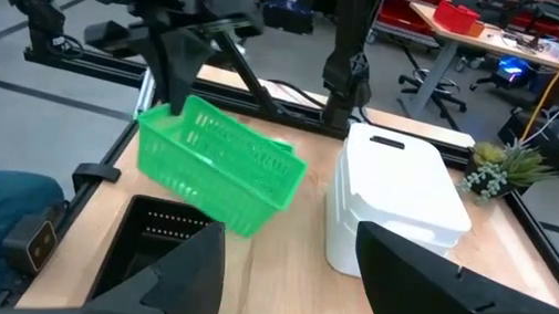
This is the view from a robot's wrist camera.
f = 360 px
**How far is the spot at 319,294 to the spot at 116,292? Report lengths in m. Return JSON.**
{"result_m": 0.411}

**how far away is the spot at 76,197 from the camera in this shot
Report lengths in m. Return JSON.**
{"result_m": 0.456}

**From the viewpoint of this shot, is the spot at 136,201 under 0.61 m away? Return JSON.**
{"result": true}

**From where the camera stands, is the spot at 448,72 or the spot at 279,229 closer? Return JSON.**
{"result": "spot at 279,229"}

